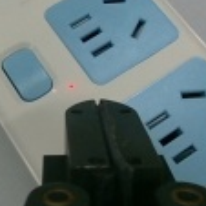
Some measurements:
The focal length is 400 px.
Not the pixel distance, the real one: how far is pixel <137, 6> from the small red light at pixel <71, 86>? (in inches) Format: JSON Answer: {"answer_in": 1.5}
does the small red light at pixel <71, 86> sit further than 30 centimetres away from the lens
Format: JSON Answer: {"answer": false}
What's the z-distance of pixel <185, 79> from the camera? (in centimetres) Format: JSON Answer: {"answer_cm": 12.8}
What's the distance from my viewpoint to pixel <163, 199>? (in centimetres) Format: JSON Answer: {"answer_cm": 7.1}
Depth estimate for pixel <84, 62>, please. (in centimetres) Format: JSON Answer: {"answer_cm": 12.9}
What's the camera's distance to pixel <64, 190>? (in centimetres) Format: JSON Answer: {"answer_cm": 7.2}
